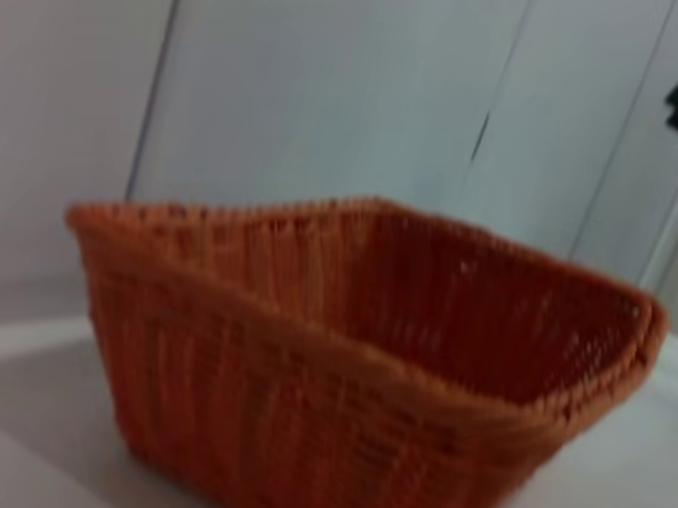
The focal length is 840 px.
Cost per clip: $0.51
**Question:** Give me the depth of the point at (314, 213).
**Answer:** roughly 53.8 cm

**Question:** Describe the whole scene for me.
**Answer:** A woven, orange-brown container with a thick rim sits on a pale surface. Behind it are plain, light-coloured panels with thin dark seams between them. The picture is blurry, and a small dark shape shows at the right edge.

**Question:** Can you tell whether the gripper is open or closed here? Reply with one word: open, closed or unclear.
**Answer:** Unclear

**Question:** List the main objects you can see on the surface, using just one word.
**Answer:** Basket

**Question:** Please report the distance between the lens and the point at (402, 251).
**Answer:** roughly 60.7 cm

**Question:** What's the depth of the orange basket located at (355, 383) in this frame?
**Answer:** roughly 30.3 cm

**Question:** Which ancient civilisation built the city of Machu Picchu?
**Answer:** Machu Picchu was built by the Inca.

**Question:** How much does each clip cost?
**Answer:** Each clip costs $0.51.

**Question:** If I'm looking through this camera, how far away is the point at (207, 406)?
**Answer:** roughly 35.4 cm

